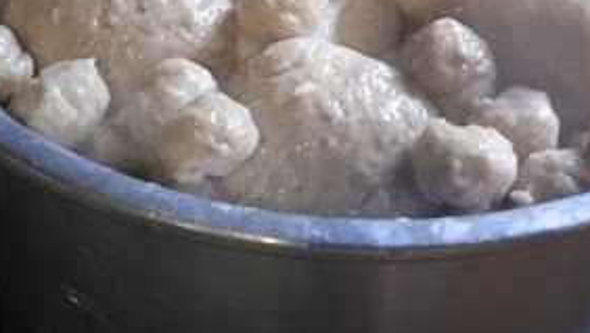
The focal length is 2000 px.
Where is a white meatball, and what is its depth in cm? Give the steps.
Pixel: (120, 5)
Endpoints: (7, 3), (229, 7)
Apparent size = √((229 - 7)² + (7 - 3)²) = 222 px
Actual size ≈ 7.2 cm
Distance from the camera = focal length × actual size / apparent size = 2000 × 7.2 / 222 = 64.9 cm
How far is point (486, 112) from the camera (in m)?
0.64
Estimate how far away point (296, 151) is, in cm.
61.6
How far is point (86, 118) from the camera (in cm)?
61.9
